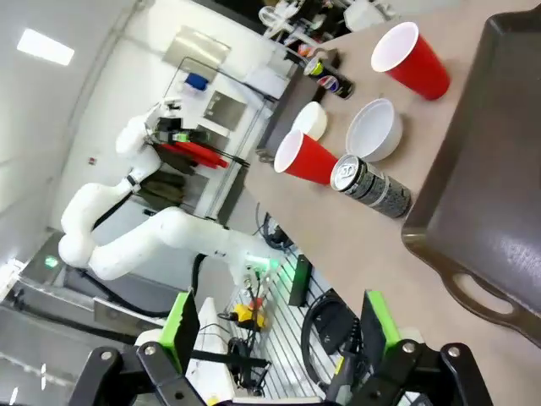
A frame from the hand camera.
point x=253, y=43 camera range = 4.04 meters
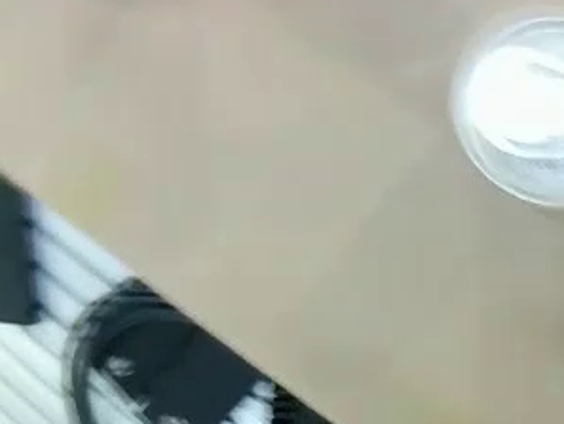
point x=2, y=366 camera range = 0.59 meters
